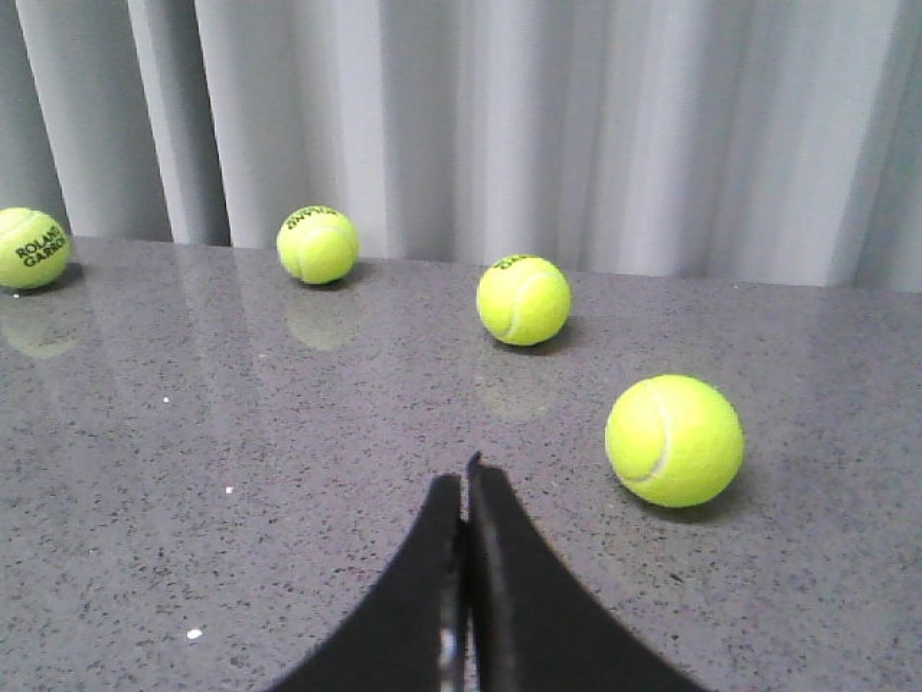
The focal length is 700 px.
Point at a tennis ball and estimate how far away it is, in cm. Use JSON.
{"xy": [673, 431], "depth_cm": 33.6}
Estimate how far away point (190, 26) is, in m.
0.639
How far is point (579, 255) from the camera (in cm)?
66.8
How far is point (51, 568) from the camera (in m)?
0.329
